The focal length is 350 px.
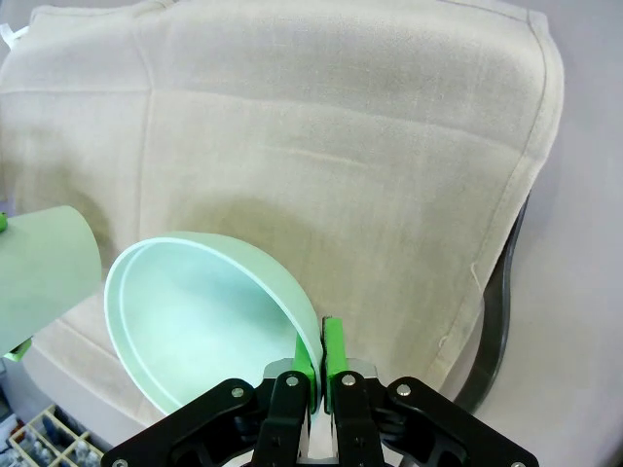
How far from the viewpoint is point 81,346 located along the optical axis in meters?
0.27

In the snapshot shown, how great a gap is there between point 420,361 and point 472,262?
6.2 cm

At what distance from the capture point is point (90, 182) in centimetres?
21.4

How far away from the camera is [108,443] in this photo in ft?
1.14

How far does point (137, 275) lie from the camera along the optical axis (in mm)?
155

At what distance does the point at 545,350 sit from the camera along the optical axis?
0.16 metres

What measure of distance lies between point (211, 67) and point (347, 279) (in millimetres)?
131

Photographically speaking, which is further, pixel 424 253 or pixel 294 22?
pixel 424 253

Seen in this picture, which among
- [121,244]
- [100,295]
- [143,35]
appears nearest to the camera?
[143,35]

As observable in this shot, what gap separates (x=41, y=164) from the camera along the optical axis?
229 mm

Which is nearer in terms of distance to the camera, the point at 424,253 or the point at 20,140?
the point at 424,253

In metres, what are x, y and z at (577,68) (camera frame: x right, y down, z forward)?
(0.126, -0.082, 0.119)

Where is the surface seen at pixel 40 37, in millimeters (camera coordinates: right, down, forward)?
(-231, -173, 197)

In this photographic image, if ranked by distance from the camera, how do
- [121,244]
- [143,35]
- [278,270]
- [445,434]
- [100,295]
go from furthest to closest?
[100,295]
[121,244]
[143,35]
[278,270]
[445,434]

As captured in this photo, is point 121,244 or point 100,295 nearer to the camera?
point 121,244

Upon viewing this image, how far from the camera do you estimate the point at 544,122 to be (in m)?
0.12

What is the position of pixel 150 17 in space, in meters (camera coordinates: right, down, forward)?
(-0.092, -0.127, 0.157)

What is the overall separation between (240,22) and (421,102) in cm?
9.3

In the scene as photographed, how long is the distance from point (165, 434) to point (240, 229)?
122 millimetres

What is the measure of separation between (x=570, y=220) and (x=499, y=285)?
5.6 centimetres

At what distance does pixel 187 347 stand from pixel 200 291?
3.5 cm

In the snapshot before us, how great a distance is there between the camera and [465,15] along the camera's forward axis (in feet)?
0.42

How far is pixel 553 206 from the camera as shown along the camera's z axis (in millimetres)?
142
